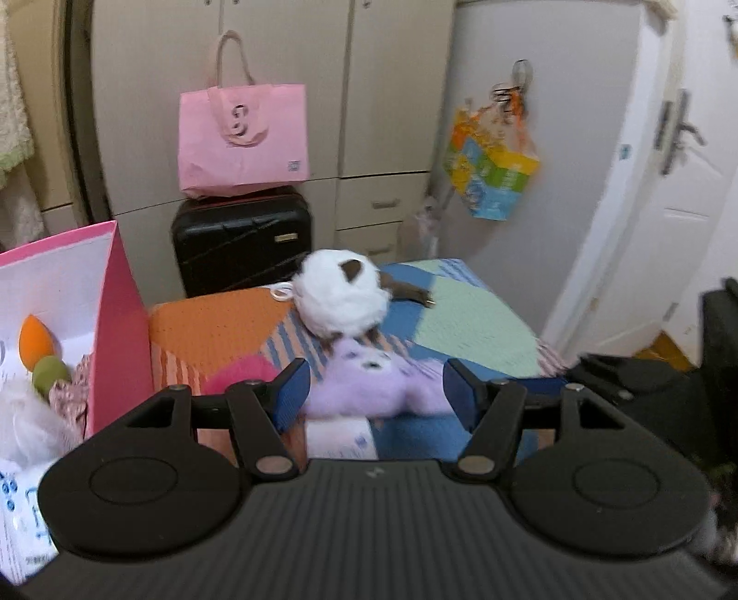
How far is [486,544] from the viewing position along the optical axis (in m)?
0.039

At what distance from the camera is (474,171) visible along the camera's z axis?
0.808 meters

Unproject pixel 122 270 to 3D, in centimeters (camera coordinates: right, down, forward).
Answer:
(-19.2, -1.2, 21.4)

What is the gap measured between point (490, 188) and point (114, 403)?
81.0 centimetres

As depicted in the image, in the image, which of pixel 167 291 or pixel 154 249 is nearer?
pixel 154 249

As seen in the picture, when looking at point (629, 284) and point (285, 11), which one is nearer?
point (285, 11)

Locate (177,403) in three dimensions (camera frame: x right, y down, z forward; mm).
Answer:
(-53, 32, 79)

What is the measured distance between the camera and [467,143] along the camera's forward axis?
823 millimetres

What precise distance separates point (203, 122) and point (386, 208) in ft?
2.260

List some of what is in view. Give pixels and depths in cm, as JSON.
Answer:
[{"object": "white plush ball", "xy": [344, 293], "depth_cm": 26.5}, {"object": "patchwork table", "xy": [471, 319], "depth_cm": 34.3}, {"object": "purple plush", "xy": [369, 383], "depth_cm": 20.9}, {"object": "pink box", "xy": [116, 323], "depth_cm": 17.0}]

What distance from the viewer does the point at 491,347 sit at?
1.021 feet

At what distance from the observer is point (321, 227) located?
111.3 cm

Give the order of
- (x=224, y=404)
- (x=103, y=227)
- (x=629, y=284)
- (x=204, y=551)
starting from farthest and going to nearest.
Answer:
(x=629, y=284), (x=103, y=227), (x=224, y=404), (x=204, y=551)

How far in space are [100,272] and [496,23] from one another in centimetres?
107.3

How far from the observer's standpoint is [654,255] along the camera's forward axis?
748 millimetres

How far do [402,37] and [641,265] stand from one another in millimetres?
958

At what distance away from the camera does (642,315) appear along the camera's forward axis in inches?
37.93

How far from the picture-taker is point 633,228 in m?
0.643
